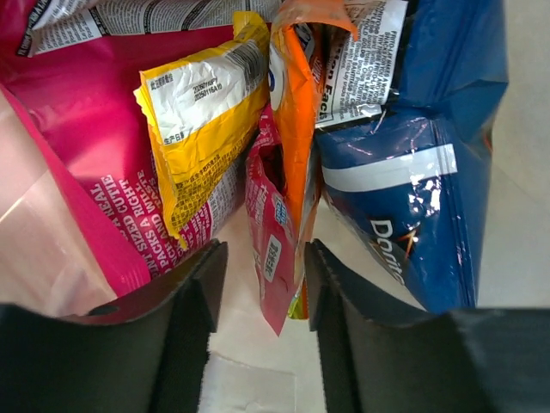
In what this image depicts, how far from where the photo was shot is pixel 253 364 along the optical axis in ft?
1.01

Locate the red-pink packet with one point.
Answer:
[265,216]

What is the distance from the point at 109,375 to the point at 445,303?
0.13 meters

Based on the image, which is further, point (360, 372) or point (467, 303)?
point (467, 303)

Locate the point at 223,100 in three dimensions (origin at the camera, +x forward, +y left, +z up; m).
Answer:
(0.122, 0.021, 0.040)

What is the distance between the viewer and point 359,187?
132 mm

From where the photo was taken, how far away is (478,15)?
10.9 centimetres

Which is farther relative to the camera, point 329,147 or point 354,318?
point 329,147

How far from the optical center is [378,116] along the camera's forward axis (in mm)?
122

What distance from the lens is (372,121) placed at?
0.12m

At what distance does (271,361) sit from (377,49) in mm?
286

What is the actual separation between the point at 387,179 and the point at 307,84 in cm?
4.7

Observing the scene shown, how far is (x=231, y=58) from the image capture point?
124mm

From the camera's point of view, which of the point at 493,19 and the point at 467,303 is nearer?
the point at 493,19

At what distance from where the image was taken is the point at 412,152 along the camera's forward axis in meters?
0.12

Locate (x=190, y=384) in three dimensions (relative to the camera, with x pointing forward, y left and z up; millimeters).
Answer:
(103, 28, -54)

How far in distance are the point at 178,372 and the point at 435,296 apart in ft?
0.36

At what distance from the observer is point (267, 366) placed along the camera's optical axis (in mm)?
314
